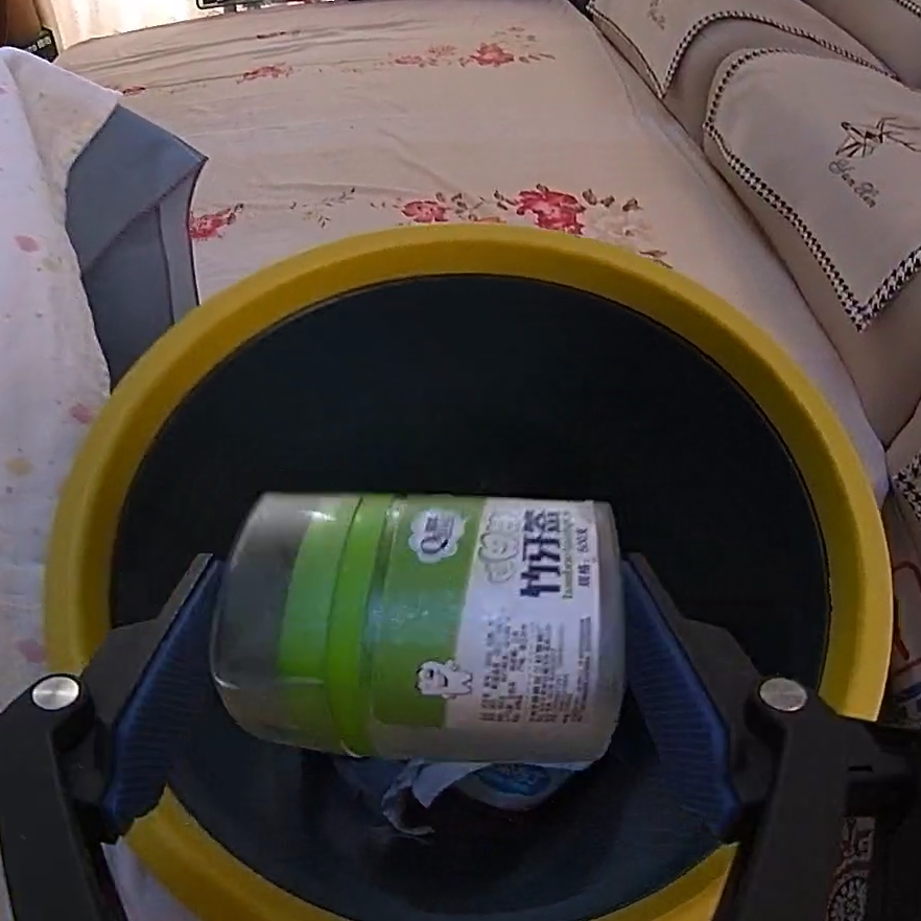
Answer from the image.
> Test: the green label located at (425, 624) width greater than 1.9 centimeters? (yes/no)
Yes
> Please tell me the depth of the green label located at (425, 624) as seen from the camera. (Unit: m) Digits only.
0.096
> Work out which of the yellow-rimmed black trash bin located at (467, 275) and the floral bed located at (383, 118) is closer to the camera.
yellow-rimmed black trash bin
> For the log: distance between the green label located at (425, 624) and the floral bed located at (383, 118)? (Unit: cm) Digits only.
130.2
